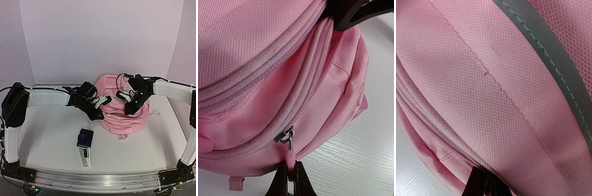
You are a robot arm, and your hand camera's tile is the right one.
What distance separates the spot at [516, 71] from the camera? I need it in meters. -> 0.076 m.
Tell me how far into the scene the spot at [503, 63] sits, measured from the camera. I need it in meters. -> Approximately 0.075 m.
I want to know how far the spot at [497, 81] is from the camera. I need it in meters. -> Maybe 0.076 m.
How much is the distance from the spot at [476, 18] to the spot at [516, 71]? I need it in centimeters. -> I get 3.8 cm.
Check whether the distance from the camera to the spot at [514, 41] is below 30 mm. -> No.
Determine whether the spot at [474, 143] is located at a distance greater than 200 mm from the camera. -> No.
